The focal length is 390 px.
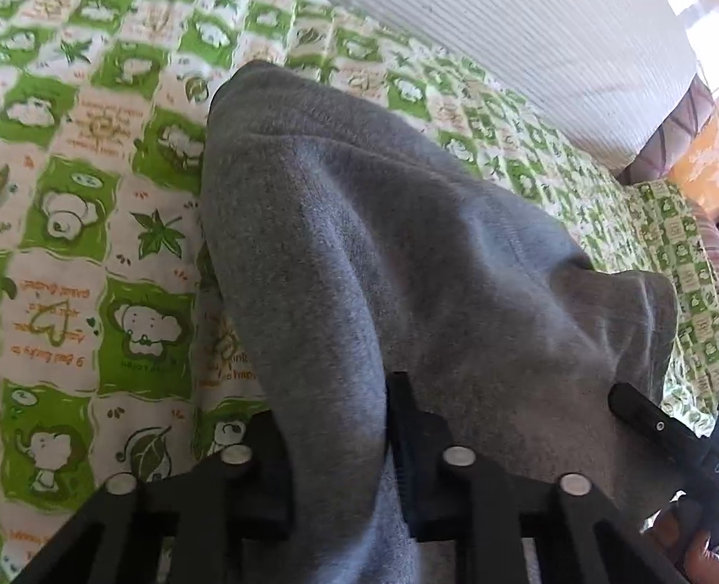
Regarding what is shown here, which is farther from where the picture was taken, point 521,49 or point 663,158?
point 663,158

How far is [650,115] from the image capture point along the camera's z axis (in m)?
0.51

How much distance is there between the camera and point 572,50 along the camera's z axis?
15.65 inches

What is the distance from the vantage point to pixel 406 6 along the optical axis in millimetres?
338

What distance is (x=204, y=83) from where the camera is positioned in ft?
0.58

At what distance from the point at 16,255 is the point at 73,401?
2.29 inches

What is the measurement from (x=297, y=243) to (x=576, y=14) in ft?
1.72

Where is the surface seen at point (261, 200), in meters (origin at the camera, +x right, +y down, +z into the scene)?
(-0.028, -0.026, 0.106)

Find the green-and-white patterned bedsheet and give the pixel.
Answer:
[7, 210]

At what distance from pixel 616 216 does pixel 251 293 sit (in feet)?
1.70

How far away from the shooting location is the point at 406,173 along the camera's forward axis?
14.3 cm

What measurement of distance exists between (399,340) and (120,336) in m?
0.10

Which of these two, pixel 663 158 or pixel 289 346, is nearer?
pixel 289 346

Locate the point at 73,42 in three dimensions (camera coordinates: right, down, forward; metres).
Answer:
(-0.153, -0.133, 0.132)

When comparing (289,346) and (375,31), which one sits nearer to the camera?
(289,346)

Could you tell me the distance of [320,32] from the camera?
0.810 ft

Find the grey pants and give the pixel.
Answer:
(384, 247)

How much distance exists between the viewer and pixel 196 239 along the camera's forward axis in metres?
0.15

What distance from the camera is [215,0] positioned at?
0.636 ft
